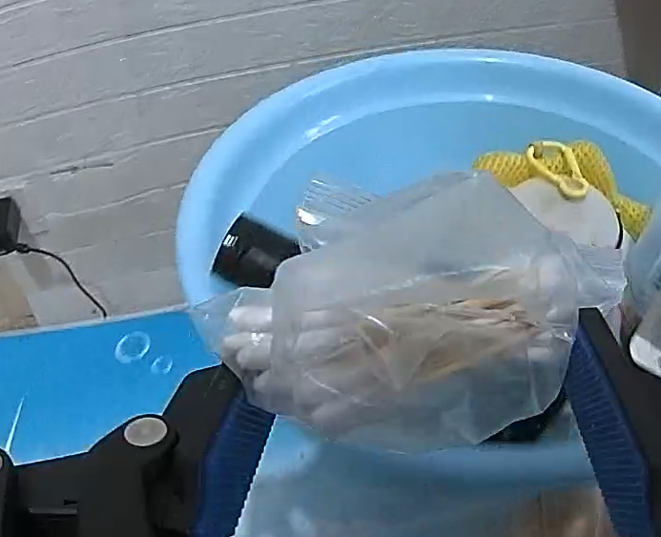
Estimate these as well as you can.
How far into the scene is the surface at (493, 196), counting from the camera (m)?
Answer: 0.121
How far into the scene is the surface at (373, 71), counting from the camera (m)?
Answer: 0.312
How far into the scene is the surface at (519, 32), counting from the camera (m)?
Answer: 0.732
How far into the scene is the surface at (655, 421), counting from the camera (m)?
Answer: 0.078
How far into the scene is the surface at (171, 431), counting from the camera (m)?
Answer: 0.084
